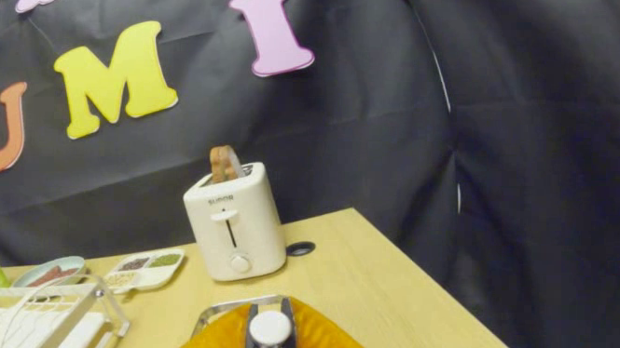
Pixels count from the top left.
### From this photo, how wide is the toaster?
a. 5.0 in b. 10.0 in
a.

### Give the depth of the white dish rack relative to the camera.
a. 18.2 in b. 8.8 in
b.

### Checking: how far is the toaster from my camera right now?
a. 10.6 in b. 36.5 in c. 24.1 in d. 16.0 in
d.

